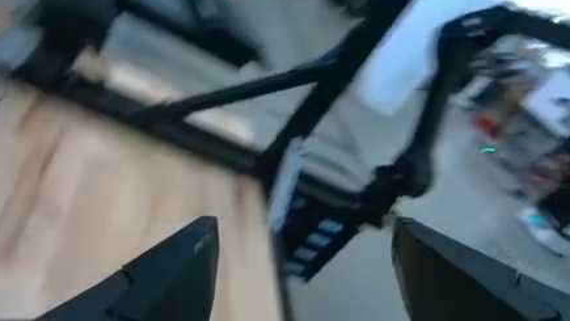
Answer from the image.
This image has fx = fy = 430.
**Question:** Could you estimate how far the spot at [1, 299] is from the camera in centimeters?
**Answer:** About 38.0 centimetres.

**Question:** Find the real distance, not the image one, between the spot at [123, 257] and the spot at [60, 112]. [centimeters]
**Answer:** About 26.9 centimetres.

**Question:** How far is the spot at [121, 295] located from the spot at [277, 295] in centimeters?
**Answer:** About 52.8 centimetres.

**Question:** Tell me whether the spot at [121, 295] is closer to the camera than the spot at [312, 203]. (Y/N)
**Answer:** Y.

**Question:** Estimate the distance from the camera to the spot at [123, 257]. [centimeters]
**Answer:** About 49.7 centimetres.

**Question:** What is the direct line distance between the spot at [312, 203] and the spot at [7, 98] in centimeters?
**Answer:** About 52.2 centimetres.

**Question:** How far is the spot at [60, 112] from me, looking through this camera in centimeters?
**Answer:** About 62.3 centimetres.

